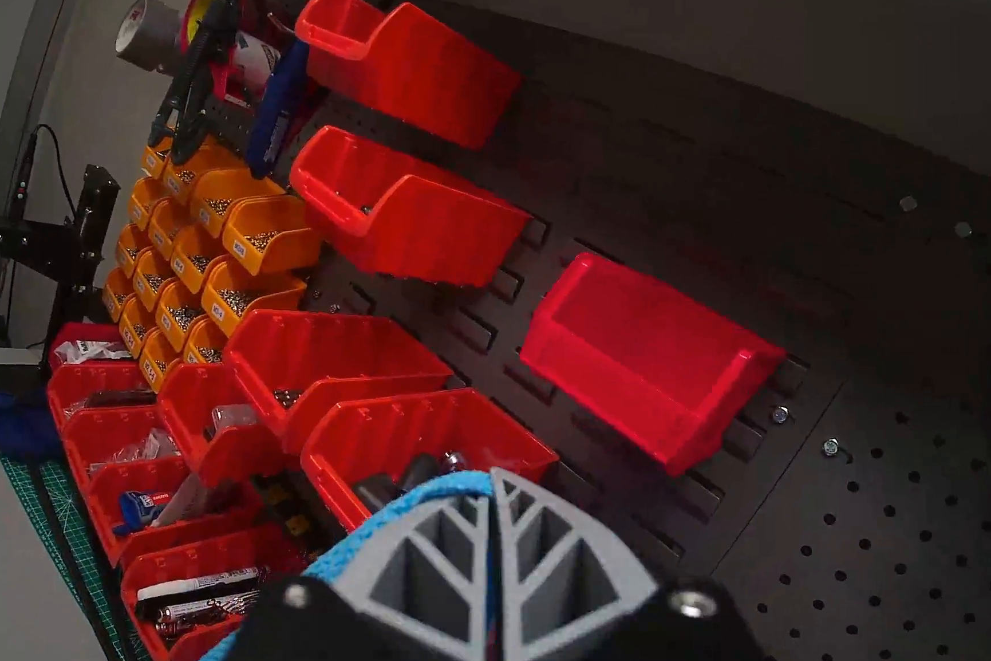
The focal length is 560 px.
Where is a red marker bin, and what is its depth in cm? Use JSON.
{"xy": [437, 229], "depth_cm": 38.6}
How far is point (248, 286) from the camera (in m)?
0.639
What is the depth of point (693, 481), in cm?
37.1
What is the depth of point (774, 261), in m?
0.354
